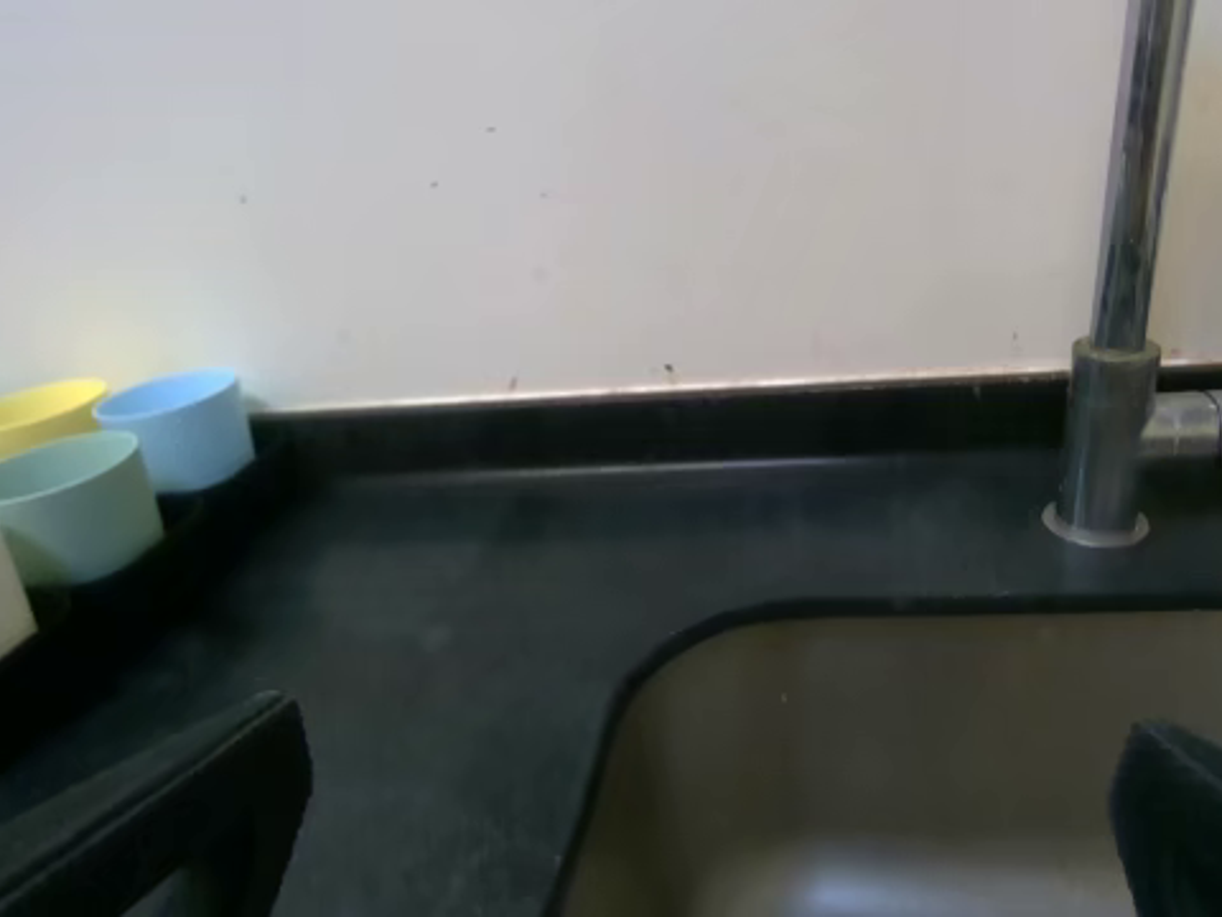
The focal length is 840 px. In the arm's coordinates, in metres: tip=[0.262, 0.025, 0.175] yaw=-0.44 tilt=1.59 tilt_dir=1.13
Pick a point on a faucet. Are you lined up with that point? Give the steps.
Faucet: at (1134, 424)
Going straight down, the gripper lands: below the image
Offset right in the image ≈ 0.168 m
Offset up in the image ≈ 0.265 m
Image right, in the arm's axes = (cos(yaw), sin(yaw)) = (cos(-0.44), sin(-0.44)) = (0.905, -0.426)
Image up, in the arm's axes = (-sin(yaw), cos(yaw)) = (0.426, 0.905)
Move = offset right × image right + offset up × image up = 0.168 × (0.905, -0.426) + 0.265 × (0.426, 0.905) = (0.265, 0.168) m
Target = tip + move = (0.262, 0.025) + (0.265, 0.168) = (0.527, 0.193) m
Distance to move = √(0.265² + 0.168²) = 0.314 m
Lined up (within 0.02 m)? 0.314 ≥ 0.02, so no
